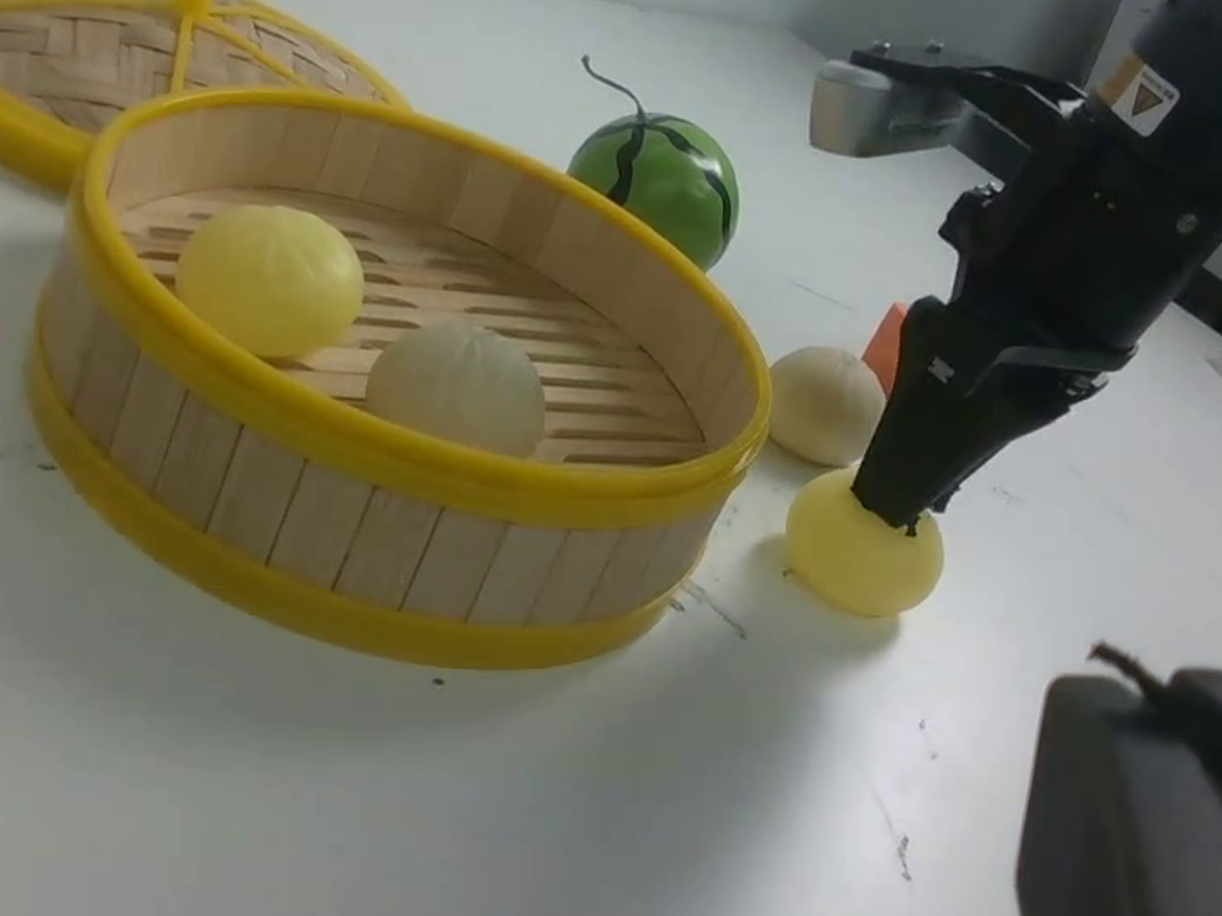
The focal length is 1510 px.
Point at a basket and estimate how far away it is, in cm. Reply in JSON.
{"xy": [436, 552], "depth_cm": 39.5}
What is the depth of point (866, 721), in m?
0.47
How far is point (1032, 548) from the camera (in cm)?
61.6
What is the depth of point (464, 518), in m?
0.39
